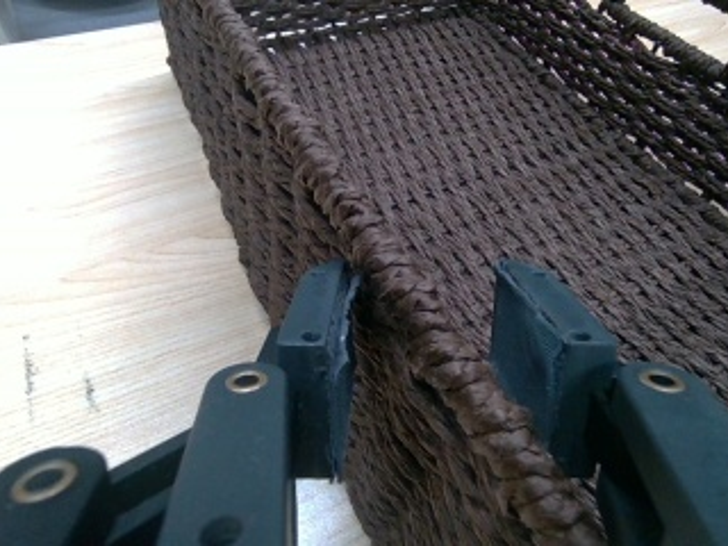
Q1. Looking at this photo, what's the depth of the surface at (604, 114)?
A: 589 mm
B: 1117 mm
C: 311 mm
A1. C

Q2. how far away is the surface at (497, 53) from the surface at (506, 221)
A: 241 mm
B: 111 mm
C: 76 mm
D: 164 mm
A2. D

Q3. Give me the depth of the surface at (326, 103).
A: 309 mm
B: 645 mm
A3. A

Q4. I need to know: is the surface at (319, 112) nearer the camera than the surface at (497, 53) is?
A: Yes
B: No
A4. A

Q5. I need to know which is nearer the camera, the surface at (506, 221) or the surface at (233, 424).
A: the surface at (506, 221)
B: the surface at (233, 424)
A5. B

